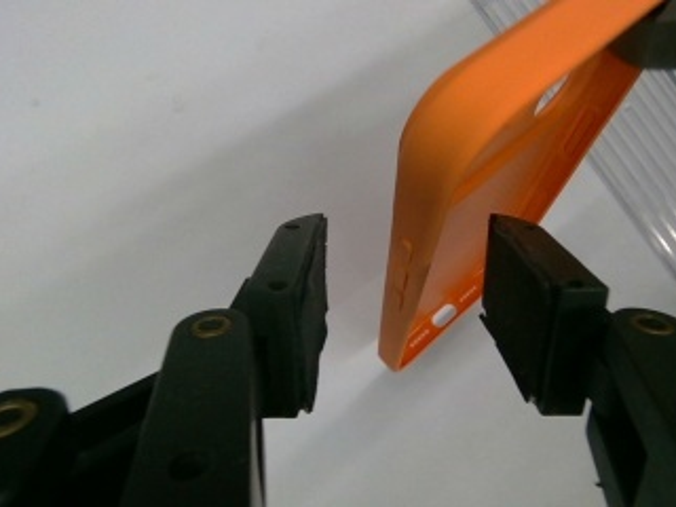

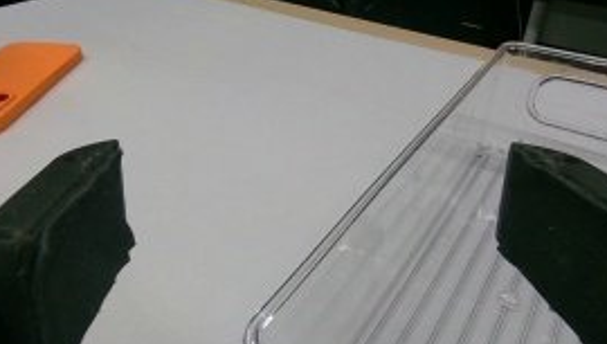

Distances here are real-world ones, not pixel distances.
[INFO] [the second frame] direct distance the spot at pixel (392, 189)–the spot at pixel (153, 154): 7.3 inches
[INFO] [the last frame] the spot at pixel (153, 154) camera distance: 12.3 inches
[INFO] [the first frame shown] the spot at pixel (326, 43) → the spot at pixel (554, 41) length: 8.1 inches
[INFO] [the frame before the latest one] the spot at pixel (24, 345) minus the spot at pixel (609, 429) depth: 5.7 inches
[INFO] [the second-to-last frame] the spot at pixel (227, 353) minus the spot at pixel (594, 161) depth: -7.6 inches
